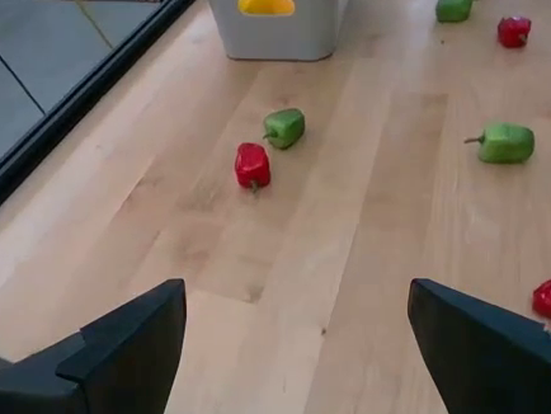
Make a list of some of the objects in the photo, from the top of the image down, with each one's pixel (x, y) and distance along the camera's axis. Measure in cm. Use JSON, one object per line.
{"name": "red pepper", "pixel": [513, 32], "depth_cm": 40.0}
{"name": "gray plastic bin", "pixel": [310, 33], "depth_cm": 41.6}
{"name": "green pepper", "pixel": [283, 127], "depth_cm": 34.4}
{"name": "green pepper", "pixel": [499, 142], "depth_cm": 30.3}
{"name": "red pepper", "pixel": [252, 161], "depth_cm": 32.1}

